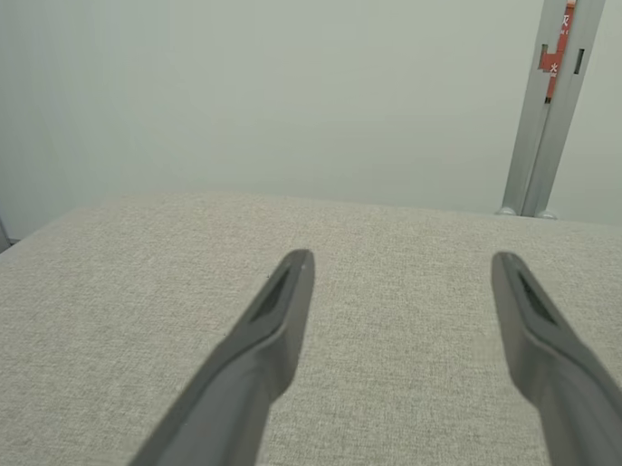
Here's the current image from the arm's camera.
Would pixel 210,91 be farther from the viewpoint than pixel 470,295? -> Yes
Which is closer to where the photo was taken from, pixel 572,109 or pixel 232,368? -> Pixel 232,368
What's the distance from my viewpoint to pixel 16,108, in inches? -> Roughly 33.0 inches
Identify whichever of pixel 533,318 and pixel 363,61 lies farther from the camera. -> Pixel 363,61
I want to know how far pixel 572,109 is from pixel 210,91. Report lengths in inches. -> Roughly 22.3 inches
